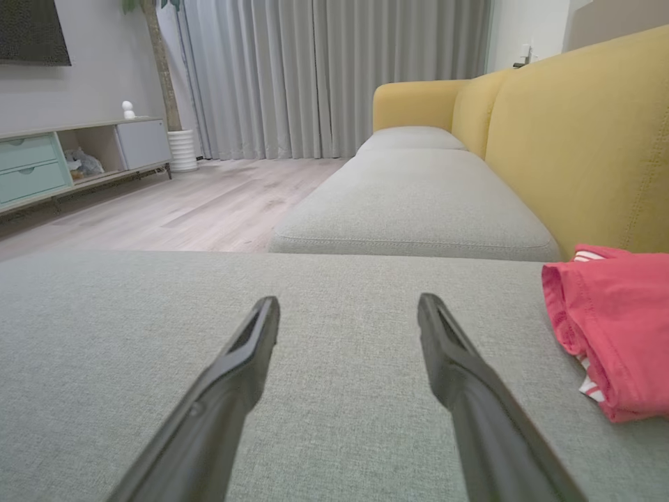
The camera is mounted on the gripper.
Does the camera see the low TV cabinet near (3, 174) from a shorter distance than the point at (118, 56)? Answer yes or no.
yes
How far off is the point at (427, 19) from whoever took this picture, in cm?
The point at (427, 19) sits about 315.5cm away.
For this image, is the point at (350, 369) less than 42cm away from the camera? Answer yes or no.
yes
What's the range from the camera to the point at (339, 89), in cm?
Somewhere near 352.5cm.
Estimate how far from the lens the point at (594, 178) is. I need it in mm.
Around 580mm.
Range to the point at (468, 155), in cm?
About 132.2cm.
